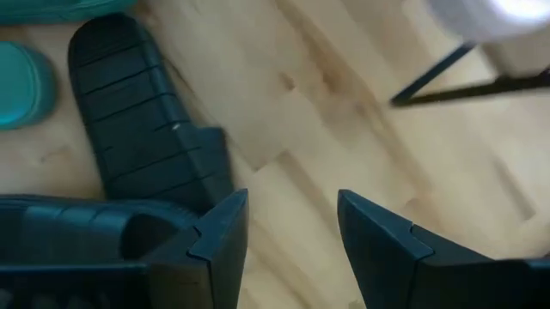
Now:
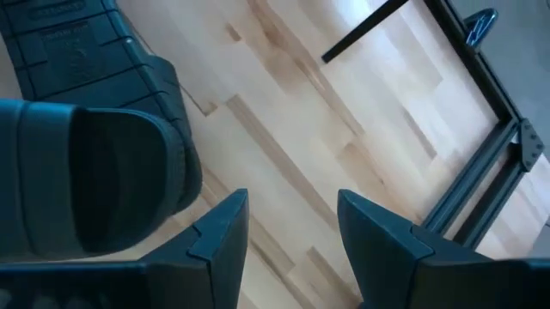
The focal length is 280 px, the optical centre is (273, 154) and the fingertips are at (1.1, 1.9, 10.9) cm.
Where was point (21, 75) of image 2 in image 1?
[98, 158]
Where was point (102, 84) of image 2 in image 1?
[156, 167]
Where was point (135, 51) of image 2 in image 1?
[181, 137]
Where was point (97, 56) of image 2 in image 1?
[151, 141]
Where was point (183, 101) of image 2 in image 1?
[230, 162]
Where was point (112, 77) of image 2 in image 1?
[163, 161]
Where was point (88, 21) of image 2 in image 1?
[144, 107]
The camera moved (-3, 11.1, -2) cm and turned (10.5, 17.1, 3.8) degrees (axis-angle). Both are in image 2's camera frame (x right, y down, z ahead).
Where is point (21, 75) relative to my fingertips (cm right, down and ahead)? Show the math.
Same point in image 1: (98, 158)
Lens distortion: small
With the camera's turn undone = (98, 158) rotated by (-10.5, -17.1, -3.8) degrees = (-56, 239)
Shift in y = 239 - 75 = 164 px
Pixels from centre = 239 - 154 = 85 px
Depth = (focal length * move down - pixels from centre * move ahead) / shift = (280 * 11.1 - 85 * (-2)) / 164 = (3108 - (-170)) / 164 = 3278 / 164 = 20.0 cm
Right of the camera: about -18.2 cm
Down from the camera: about -5.7 cm
Offset = (right, down, depth) - fingertips = (-18.2, -5.7, 20.0) - (1.1, 1.9, 10.9) = (-19.3, -7.6, 9.1) cm
If I closed now, would that point be between the fingertips? no
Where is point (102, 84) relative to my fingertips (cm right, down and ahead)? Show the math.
Same point in image 1: (156, 167)
Lens distortion: small
With the camera's turn undone = (156, 167) rotated by (-10.5, -17.1, -3.8) degrees = (37, 241)
Shift in y = 241 - 84 = 157 px
Pixels from centre = 241 - 154 = 87 px
Depth = (focal length * move down - pixels from centre * move ahead) / shift = (280 * 11.1 - 87 * (-2)) / 157 = (3108 - (-174)) / 157 = 3282 / 157 = 20.9 cm
Right of the camera: about -12.9 cm
Down from the camera: about -5.3 cm
Offset = (right, down, depth) - fingertips = (-12.9, -5.3, 20.9) - (1.1, 1.9, 10.9) = (-14.0, -7.2, 10.0) cm
If I closed now, would that point be between the fingertips? no
